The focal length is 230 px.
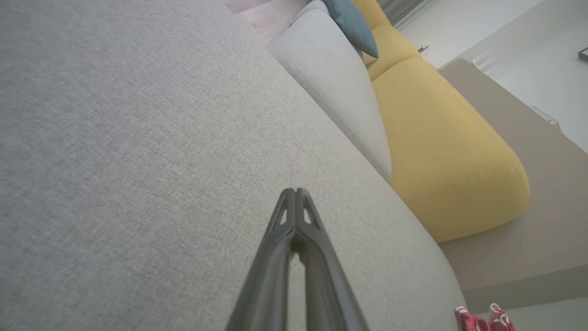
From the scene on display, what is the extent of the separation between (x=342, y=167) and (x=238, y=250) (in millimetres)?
232

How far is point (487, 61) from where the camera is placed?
5.076 feet

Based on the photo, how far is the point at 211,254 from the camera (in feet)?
0.513

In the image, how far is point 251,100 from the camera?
10.36 inches

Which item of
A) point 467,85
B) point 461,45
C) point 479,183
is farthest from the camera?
point 461,45

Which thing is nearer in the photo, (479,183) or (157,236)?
(157,236)

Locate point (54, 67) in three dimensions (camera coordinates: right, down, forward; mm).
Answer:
(-152, -68, 133)

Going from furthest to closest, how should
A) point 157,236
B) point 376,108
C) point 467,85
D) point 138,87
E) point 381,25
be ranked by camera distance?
point 381,25 > point 467,85 > point 376,108 > point 138,87 > point 157,236

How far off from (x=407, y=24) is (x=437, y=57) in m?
1.252

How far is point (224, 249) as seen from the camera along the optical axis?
164 mm

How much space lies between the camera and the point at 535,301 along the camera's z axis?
72.5cm

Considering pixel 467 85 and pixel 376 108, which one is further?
pixel 467 85

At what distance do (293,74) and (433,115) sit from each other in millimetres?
664

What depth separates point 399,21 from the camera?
9.628 feet

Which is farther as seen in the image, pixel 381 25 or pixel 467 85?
pixel 381 25

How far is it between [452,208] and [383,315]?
2.035 ft

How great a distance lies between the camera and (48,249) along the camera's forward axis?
0.338 feet

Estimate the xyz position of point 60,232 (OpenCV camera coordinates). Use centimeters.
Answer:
(-11.9, 2.9, 10.8)

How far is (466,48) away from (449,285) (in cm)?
181.1

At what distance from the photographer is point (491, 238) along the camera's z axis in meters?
0.774

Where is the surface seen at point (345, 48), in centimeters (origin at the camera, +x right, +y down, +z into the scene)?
(25.1, -62.4, 108.6)

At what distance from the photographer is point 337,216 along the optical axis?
0.281 meters

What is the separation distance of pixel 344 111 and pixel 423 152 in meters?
0.380
